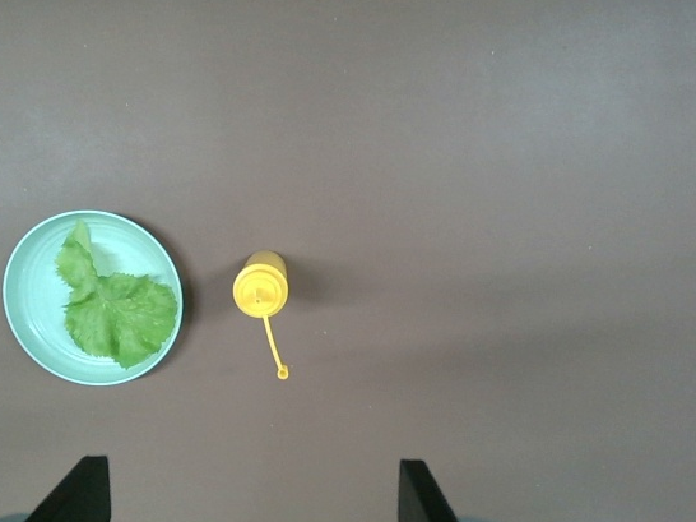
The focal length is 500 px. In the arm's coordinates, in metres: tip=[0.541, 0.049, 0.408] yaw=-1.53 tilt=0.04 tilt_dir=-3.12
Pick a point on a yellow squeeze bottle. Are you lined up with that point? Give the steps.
Yellow squeeze bottle: at (260, 285)
Where the gripper would land: (275, 312)
Gap right in the picture ≈ -0.012 m
Gap up in the picture ≈ 0.025 m
Picture right, in the arm's axes = (cos(yaw), sin(yaw)) = (cos(-1.53), sin(-1.53)) = (0.041, -0.999)
Picture up, in the arm's axes = (-sin(yaw), cos(yaw)) = (0.999, 0.041)
Move = gap right × picture right + gap up × picture up = -0.012 × (0.041, -0.999) + 0.025 × (0.999, 0.041) = (0.024, 0.013) m
New position = tip + move = (0.541, 0.049) + (0.024, 0.013) = (0.565, 0.062) m
Distance to move = √(0.024² + 0.013²) = 0.027 m
Lined up (within 0.02 m)? 0.027 ≥ 0.02, so no
